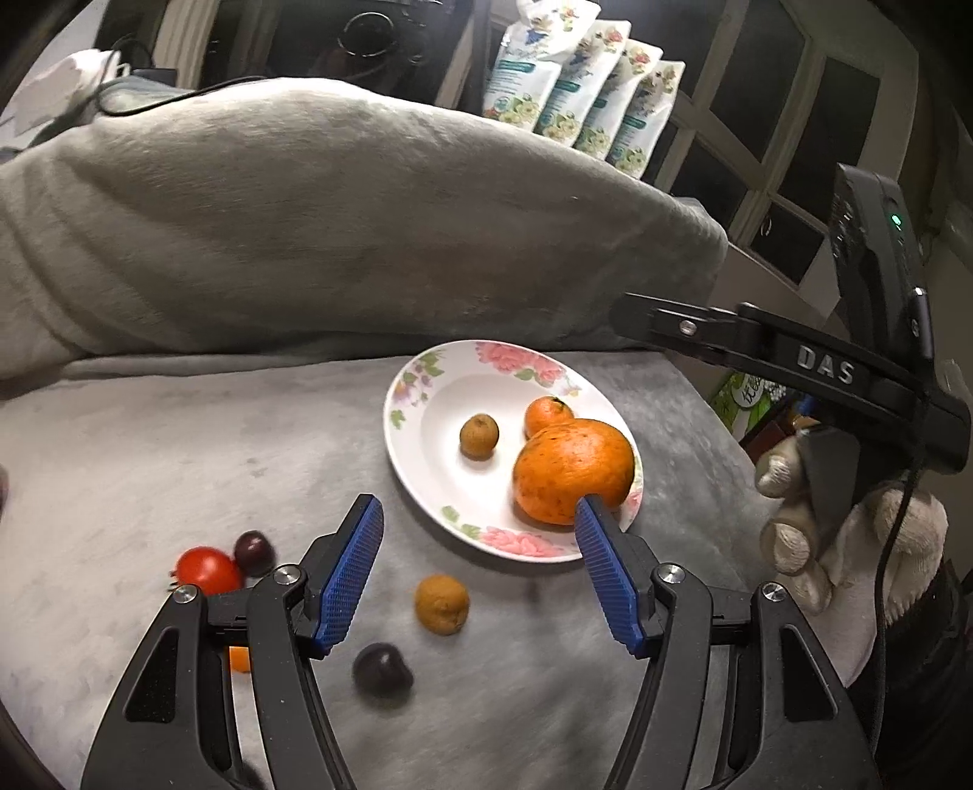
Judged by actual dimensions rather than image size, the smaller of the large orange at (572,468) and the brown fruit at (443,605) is the brown fruit.
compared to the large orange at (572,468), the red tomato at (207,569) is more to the left in this shot.
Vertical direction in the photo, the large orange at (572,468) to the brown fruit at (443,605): down.
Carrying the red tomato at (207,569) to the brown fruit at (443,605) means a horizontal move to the right in the frame.
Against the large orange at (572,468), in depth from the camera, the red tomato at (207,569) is closer.
